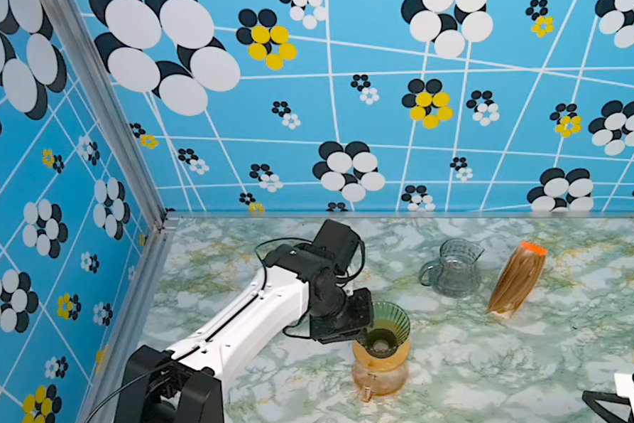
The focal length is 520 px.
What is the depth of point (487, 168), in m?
1.171
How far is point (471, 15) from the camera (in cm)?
91.9
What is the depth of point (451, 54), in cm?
96.6
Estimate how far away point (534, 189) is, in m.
1.224
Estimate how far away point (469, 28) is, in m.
0.933
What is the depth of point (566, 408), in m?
0.929
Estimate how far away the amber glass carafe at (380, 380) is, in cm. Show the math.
Edge pixels: (353, 380), (407, 380)
True span ~ 9.8 cm
Apparent span = 407 - 353 = 54 px
Depth = focal length * true span / apparent span = 520 * 9.8 / 54 = 94.4 cm
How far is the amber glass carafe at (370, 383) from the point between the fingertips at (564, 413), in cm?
39.8
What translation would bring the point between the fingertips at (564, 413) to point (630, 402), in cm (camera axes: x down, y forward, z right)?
-4.0, -9.6, 3.5
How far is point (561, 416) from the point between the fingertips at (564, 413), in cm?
29.8
